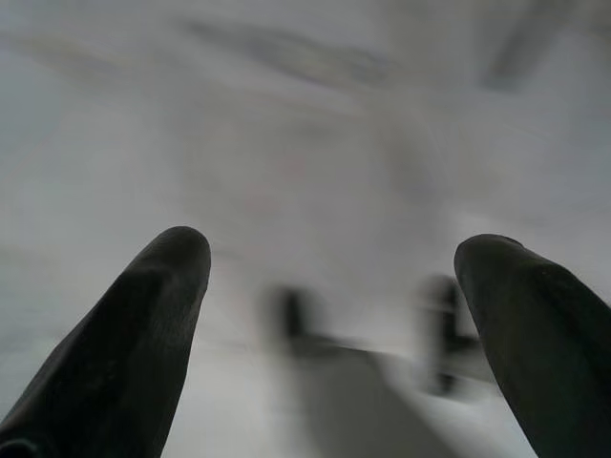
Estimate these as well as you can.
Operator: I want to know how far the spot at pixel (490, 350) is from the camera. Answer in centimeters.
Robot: The distance between the lens and the spot at pixel (490, 350) is 8.4 centimeters.
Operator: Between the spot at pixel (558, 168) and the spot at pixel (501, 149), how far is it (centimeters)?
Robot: Measured in 3D, the distance from the spot at pixel (501, 149) to the spot at pixel (558, 168) is 10.9 centimeters.
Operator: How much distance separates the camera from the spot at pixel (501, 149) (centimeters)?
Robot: The spot at pixel (501, 149) sits 66.9 centimeters from the camera.
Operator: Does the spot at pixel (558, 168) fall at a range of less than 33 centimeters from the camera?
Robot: No.
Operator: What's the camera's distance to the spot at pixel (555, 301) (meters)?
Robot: The estimated depth of the spot at pixel (555, 301) from the camera is 0.067 meters.
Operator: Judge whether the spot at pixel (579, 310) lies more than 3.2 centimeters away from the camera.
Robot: Yes.
